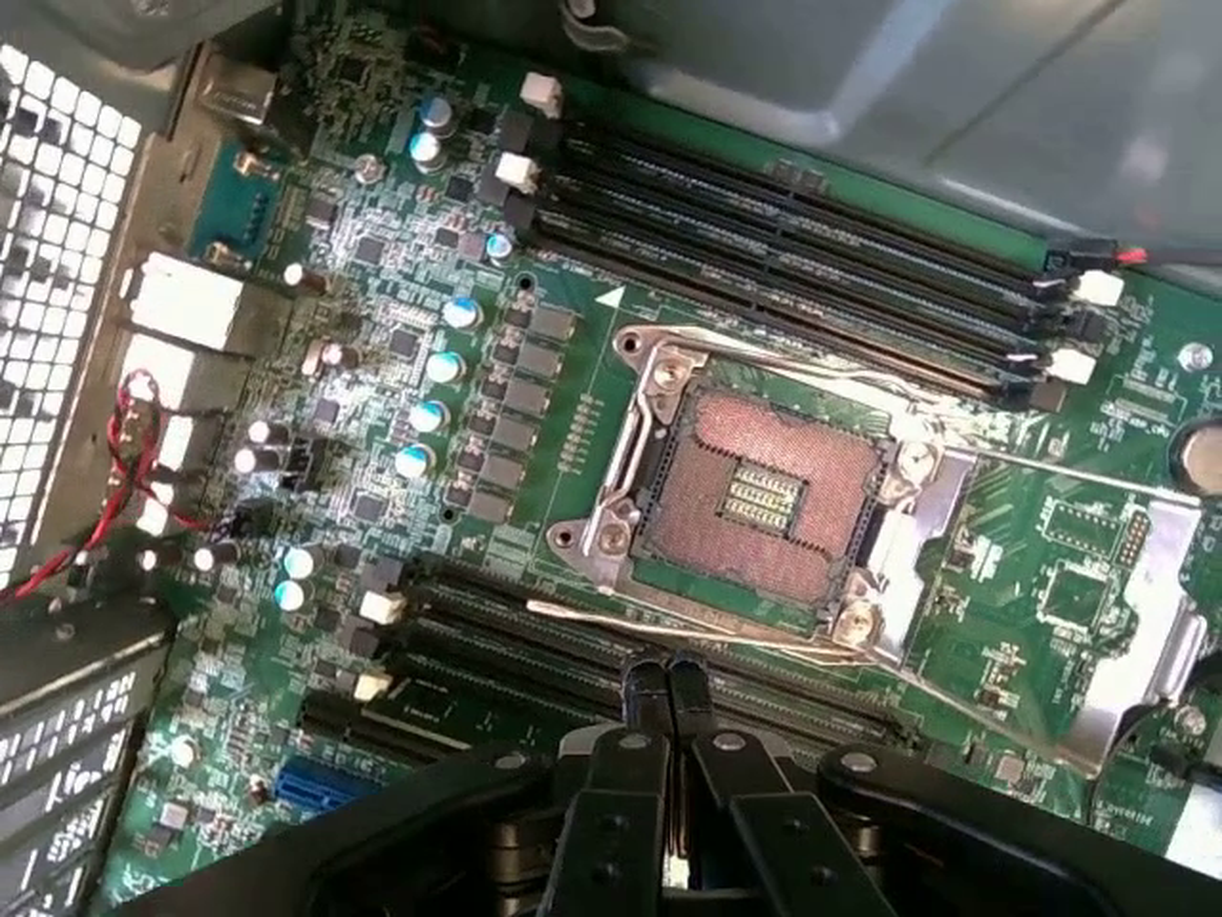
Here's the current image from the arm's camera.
How much is the width of the CPU socket (cm)? No need to be exact. Leave out the unit.
8
What distance is the CPU socket from the camera at (cm)? No need to be exact. Leave out the unit.
21
